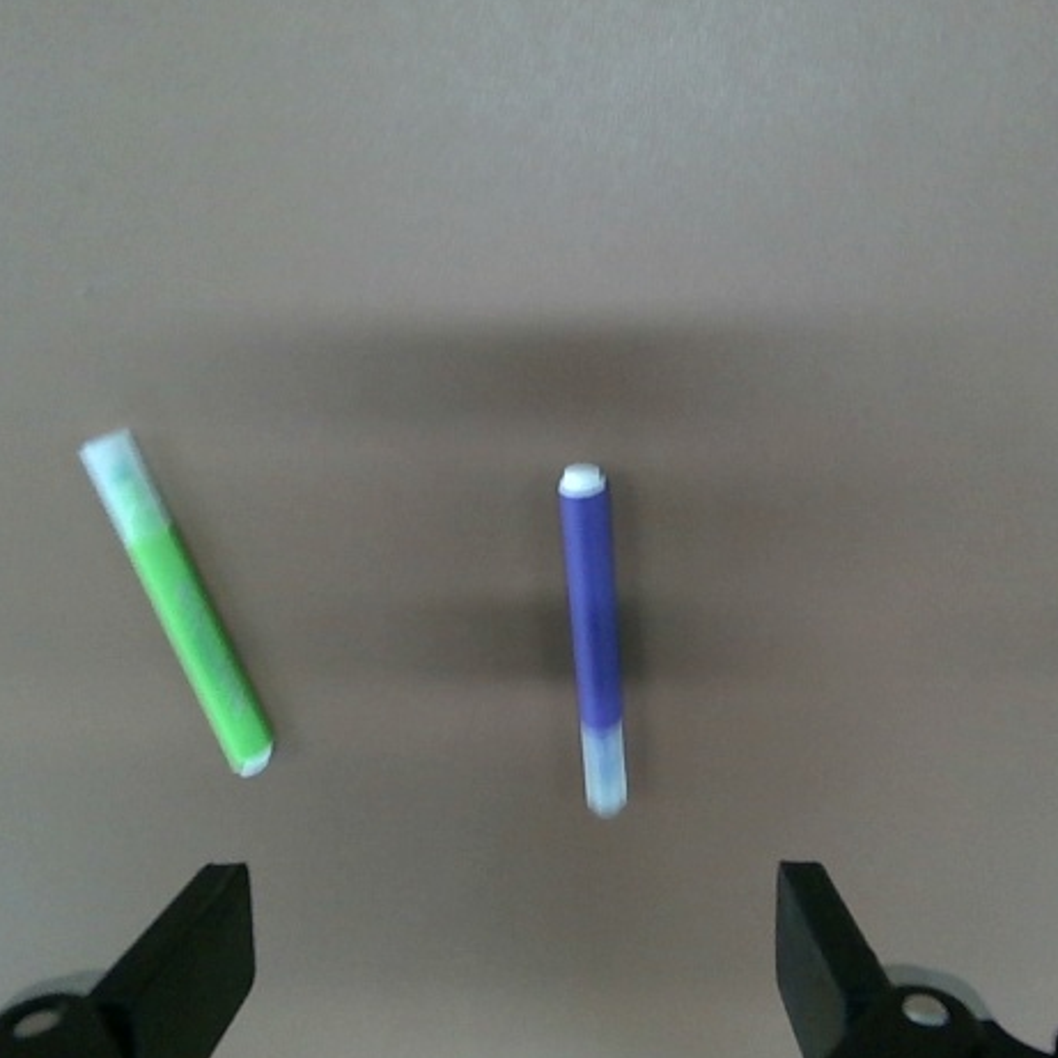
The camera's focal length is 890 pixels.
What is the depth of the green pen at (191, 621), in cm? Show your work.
Real size ≈ 13.2 cm
Edges: (102, 437), (263, 770)
Size in the image = √((263 - 102)² + (770 - 437)²) = 370 px
Distance = focal length · real size / size in the image = 890 · 13.2 / 370 = 31.8 cm
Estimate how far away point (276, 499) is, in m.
0.299
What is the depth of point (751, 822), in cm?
34.3
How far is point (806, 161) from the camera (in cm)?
25.5
